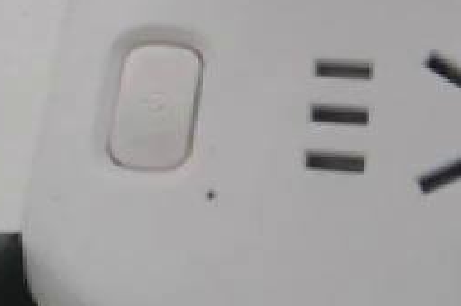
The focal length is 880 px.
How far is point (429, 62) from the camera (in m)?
0.116
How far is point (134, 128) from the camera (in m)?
0.117
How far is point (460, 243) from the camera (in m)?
0.107
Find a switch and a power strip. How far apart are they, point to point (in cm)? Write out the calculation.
Switch: pixel (153, 121), depth ≈ 11.7 cm
Power strip: pixel (301, 175), depth ≈ 11.2 cm
Offset across the image ≈ 2.1 cm
Depth offset = 11.7 − 11.2 = 0.5 cm
Straight-line distance = √(offset across the image² + depth offset²) = √(2.1² + 0.5²) = 2.2 cm
